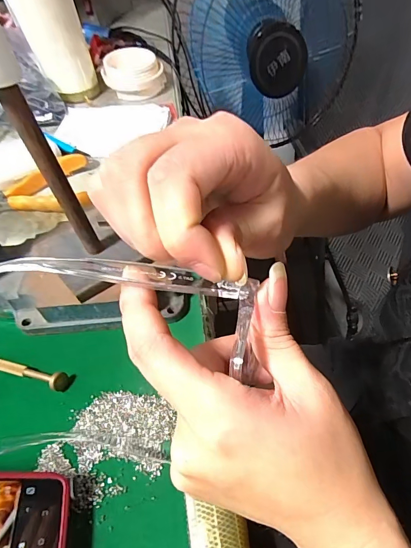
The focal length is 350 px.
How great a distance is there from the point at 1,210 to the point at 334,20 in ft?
2.114

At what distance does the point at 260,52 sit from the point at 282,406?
0.666m

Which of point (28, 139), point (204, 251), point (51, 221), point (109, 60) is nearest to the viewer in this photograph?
point (204, 251)

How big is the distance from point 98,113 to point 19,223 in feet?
0.763

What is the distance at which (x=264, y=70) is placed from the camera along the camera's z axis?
2.222 ft

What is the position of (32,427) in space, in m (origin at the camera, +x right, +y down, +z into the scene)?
(-0.129, 0.126, 0.276)

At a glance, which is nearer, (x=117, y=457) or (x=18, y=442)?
(x=18, y=442)

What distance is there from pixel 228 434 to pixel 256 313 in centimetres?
5.3

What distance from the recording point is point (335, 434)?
0.393 ft

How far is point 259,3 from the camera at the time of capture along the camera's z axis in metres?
0.701

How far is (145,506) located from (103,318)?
0.163 metres

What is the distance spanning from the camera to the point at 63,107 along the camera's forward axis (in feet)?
1.951

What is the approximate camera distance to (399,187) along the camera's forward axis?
0.329 metres

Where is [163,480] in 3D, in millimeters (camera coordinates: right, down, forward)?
(-29, 151, 227)

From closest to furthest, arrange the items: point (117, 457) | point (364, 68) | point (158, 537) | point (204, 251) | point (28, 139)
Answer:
1. point (204, 251)
2. point (158, 537)
3. point (117, 457)
4. point (28, 139)
5. point (364, 68)

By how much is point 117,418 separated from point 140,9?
875 mm

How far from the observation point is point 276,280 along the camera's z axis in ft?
0.487

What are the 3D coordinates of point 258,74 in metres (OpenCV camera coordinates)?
(0.107, -0.311, 0.682)

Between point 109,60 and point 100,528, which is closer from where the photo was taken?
point 100,528

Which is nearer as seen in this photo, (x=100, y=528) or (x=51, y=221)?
(x=100, y=528)

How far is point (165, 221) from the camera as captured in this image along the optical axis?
140 mm

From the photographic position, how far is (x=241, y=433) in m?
0.111

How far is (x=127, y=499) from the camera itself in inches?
8.77
